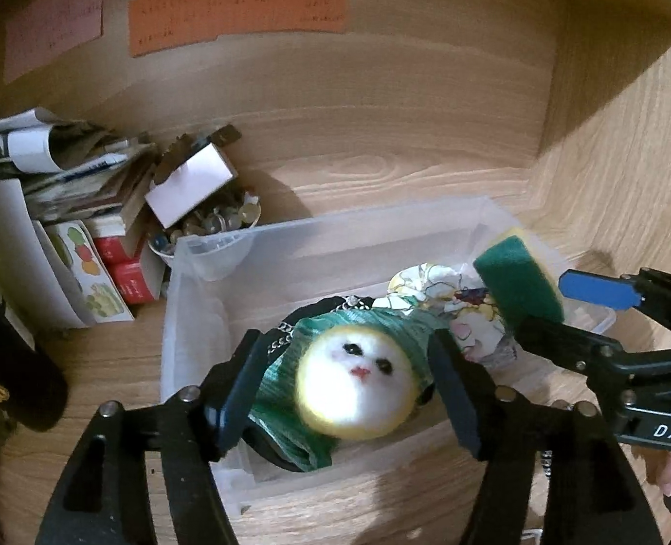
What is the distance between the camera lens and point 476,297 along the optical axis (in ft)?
0.550

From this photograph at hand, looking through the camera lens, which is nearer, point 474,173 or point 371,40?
point 371,40

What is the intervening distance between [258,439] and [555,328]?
0.163m

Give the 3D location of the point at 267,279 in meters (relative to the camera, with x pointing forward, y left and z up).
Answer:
(0.225, 0.052, -0.005)

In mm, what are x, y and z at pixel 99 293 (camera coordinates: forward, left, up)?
(196, 201, -19)

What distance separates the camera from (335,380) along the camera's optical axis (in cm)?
9.8

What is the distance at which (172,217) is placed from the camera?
212 millimetres

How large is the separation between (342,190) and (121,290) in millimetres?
251

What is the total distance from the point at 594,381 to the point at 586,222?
1.144 ft

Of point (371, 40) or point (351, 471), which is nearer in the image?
point (351, 471)

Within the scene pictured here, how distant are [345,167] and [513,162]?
26.1 centimetres

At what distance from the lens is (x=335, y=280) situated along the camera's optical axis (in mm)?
249

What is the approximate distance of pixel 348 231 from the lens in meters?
0.218

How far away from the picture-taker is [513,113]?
0.312m

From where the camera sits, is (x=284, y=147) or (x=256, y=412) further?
(x=284, y=147)

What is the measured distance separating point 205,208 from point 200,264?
64mm

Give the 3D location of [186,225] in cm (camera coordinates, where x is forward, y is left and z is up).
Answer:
(22.4, 12.3, 3.8)

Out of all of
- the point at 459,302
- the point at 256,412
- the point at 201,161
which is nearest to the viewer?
the point at 256,412

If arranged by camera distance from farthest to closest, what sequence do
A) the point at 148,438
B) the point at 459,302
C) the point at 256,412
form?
the point at 459,302 > the point at 256,412 > the point at 148,438

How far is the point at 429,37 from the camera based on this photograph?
0.764 feet

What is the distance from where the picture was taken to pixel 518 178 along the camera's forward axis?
38.7cm

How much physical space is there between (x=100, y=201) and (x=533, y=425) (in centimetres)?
25.2

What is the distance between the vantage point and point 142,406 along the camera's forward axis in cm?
16.6
